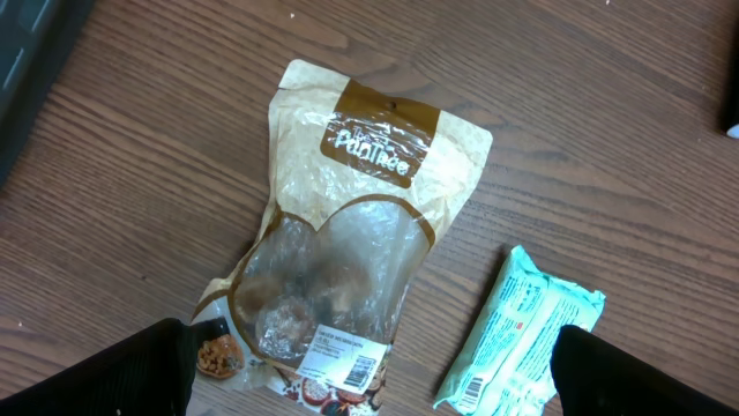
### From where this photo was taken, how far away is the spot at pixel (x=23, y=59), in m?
0.232 metres

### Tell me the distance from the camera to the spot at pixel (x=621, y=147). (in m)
0.287 metres

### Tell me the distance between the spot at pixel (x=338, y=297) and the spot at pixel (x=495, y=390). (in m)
0.131 metres

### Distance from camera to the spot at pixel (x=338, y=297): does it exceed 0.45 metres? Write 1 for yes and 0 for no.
0

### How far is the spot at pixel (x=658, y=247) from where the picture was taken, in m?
0.290 metres

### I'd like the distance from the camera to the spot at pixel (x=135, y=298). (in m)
0.262 metres

